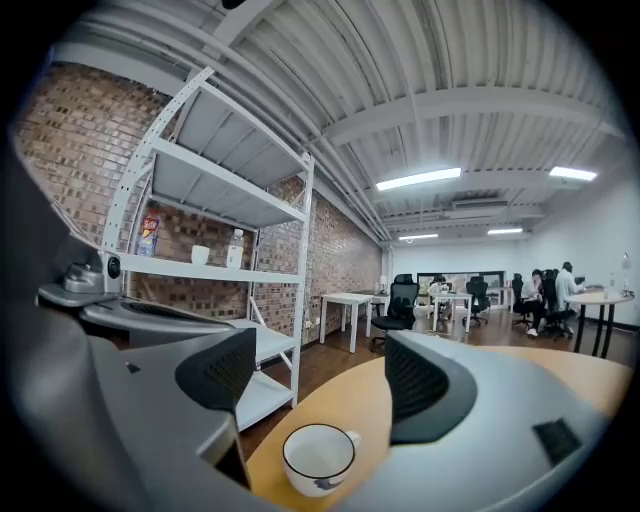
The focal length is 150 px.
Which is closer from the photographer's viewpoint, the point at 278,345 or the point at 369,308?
the point at 278,345

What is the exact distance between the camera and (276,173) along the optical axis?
3.542ft

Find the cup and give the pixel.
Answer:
(320, 458)

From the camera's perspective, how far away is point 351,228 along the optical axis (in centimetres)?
307.4

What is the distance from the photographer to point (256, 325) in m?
1.022

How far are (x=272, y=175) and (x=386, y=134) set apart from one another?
157.8 cm

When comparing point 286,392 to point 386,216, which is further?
point 386,216

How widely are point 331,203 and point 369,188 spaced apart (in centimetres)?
98.6

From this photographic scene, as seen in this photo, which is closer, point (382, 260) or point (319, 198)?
point (319, 198)

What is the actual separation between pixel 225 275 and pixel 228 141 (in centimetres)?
83.8

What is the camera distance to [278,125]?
3.890 ft

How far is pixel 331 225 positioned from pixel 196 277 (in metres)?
2.140

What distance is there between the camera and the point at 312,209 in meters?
2.000

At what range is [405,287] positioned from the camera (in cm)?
198.6

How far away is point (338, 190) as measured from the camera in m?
2.630

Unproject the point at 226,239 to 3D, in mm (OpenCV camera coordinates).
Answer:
(-737, -129, 1086)

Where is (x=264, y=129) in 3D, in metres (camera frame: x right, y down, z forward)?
(-0.301, -0.695, 0.661)

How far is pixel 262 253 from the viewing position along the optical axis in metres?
1.350
